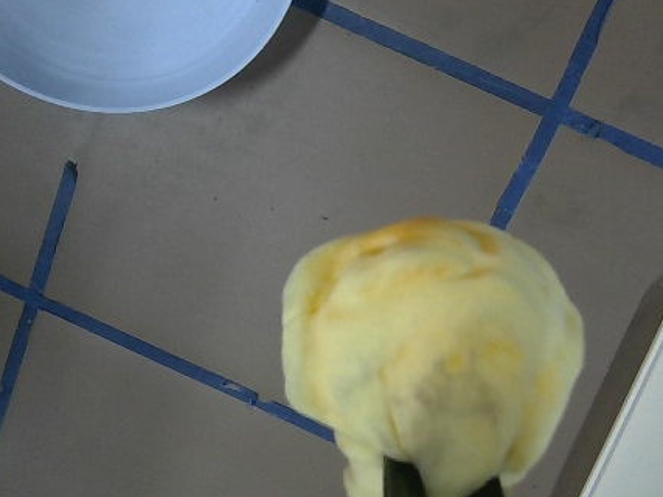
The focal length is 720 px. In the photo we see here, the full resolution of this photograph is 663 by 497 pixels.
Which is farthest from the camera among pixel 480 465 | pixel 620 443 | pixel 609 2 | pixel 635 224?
pixel 620 443

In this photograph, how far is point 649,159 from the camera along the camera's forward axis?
1.246 ft

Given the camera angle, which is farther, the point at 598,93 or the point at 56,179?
the point at 56,179

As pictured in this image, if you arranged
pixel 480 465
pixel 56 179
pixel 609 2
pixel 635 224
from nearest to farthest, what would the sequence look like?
pixel 480 465
pixel 609 2
pixel 635 224
pixel 56 179

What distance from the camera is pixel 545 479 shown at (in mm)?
440

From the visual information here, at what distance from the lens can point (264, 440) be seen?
0.471m

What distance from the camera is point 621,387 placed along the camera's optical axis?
416 mm

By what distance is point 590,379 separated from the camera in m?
0.418

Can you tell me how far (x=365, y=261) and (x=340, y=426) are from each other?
0.111 feet

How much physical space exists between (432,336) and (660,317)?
31.3 cm

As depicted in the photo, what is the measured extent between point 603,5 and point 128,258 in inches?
12.26

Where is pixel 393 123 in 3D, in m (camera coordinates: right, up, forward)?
(0.035, 0.070, 0.403)

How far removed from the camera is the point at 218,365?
463 millimetres

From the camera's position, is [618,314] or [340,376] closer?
[340,376]

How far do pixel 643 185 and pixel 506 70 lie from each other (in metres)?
0.098

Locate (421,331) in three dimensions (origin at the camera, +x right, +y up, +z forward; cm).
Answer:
(1.7, -1.6, 13.8)

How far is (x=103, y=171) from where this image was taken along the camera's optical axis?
44.6cm

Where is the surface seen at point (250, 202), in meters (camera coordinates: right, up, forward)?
(-0.048, 0.027, 0.432)

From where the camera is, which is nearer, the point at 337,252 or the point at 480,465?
the point at 480,465

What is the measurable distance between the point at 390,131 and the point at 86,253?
20.5cm

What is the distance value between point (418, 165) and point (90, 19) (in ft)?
0.672

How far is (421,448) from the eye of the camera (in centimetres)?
13.5

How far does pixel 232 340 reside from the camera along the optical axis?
1.498 feet
